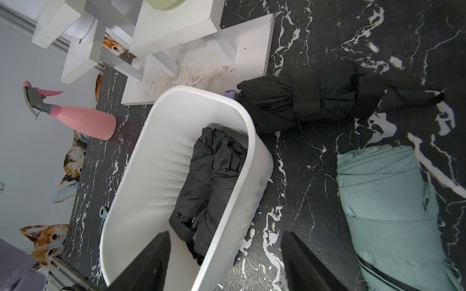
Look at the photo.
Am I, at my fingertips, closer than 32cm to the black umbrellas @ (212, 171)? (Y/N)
Y
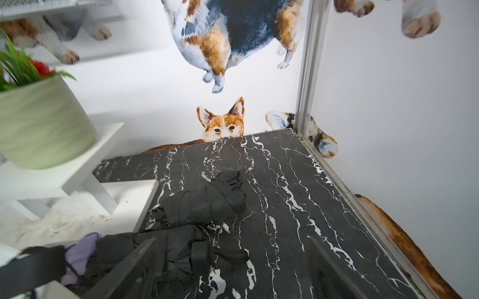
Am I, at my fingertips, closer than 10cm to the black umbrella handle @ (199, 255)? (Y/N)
N
